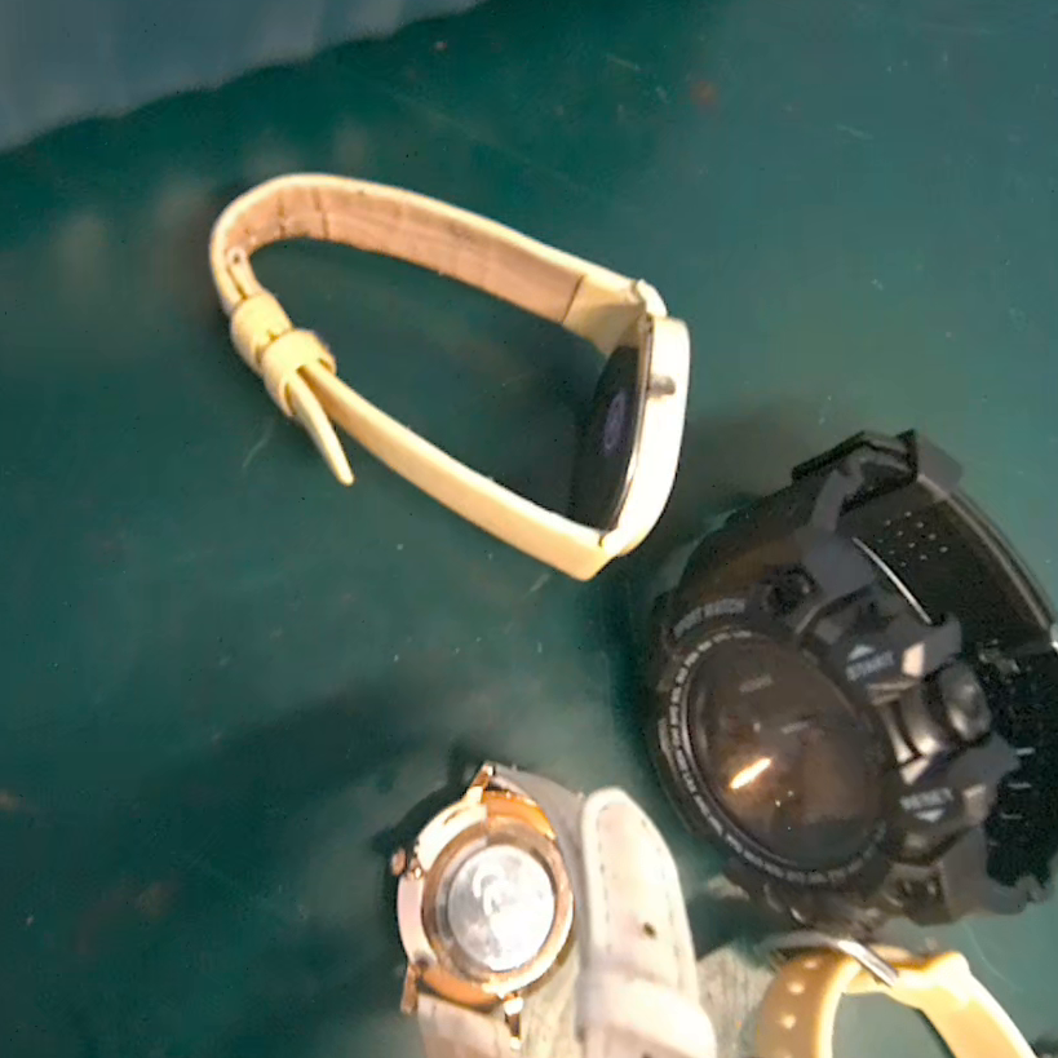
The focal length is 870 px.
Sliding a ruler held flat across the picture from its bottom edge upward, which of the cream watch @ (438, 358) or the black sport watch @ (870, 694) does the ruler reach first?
the black sport watch
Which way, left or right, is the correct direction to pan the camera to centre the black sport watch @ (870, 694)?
right
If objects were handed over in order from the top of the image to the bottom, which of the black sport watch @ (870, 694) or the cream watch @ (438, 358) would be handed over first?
the cream watch
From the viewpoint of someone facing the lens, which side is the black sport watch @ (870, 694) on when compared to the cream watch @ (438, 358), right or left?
left
